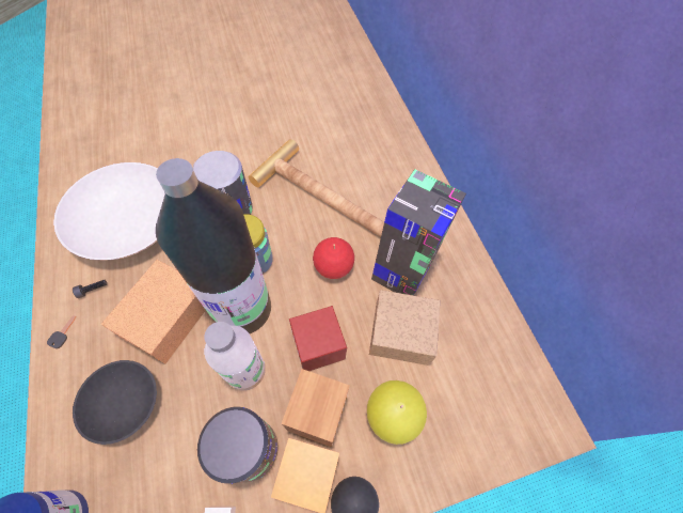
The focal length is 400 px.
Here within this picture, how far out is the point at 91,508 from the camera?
0.48 metres

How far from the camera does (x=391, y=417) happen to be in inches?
18.85

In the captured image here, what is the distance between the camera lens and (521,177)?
26.85 inches

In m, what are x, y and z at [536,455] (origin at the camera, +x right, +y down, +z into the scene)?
(0.255, 0.261, 0.526)

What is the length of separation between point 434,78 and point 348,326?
1.953 ft

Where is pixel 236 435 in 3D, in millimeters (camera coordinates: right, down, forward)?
(-112, 190, 425)

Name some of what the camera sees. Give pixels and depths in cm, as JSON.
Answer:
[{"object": "hammer", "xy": [312, 186], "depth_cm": 69.7}, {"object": "ball", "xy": [354, 496], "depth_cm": 44.9}, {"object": "can", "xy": [237, 446], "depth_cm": 42.1}, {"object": "box", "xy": [414, 232], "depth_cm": 47.8}]

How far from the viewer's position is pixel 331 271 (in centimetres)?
59.8

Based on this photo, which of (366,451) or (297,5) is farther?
(297,5)

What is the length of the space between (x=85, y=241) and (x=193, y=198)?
0.40 metres

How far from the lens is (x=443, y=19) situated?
0.79m

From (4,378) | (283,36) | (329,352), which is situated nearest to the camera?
(329,352)

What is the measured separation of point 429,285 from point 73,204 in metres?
0.59

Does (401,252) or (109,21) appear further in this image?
(109,21)

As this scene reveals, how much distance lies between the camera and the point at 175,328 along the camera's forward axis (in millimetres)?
547

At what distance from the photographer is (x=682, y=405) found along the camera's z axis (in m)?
0.50

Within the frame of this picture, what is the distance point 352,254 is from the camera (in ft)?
2.00

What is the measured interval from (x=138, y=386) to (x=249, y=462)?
0.23 metres
